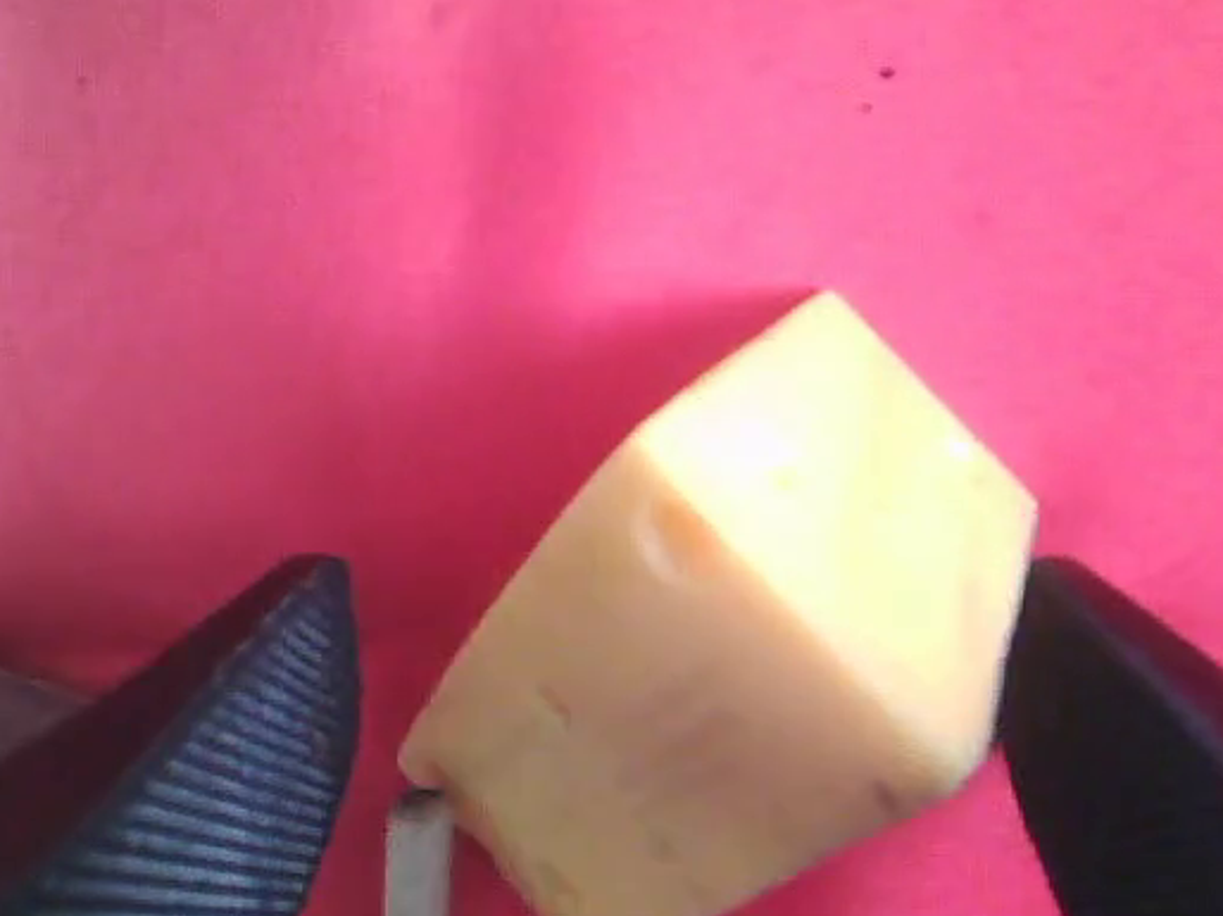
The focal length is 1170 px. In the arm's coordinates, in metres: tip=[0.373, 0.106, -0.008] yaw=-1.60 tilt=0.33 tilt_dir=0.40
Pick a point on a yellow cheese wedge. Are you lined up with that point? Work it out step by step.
Yellow cheese wedge: at (734, 669)
Spot straight below the gripper: (672, 626)
Error right in the image ≈ 0.009 m
Error up in the image ≈ 0.007 m (measured in the arm's xy plane; from this camera angle, the point appears below the landing spot)
Image right, in the arm's axes = (cos(yaw), sin(yaw)) = (cos(-1.60), sin(-1.60)) = (-0.029, -1.000)
Image up, in the arm's axes = (-sin(yaw), cos(yaw)) = (1.000, -0.029)
Move = error right × image right + error up × image up = 0.009 × (-0.029, -1.000) + 0.007 × (1.000, -0.029) = (0.007, -0.009) m
Goal = tip + move = (0.373, 0.106) + (0.007, -0.009) = (0.380, 0.097) m
Length of the move = √(0.007² + (-0.009)²) = 0.011 m
Lined up (within 0.02 m)? 0.011 < 0.02, so yes
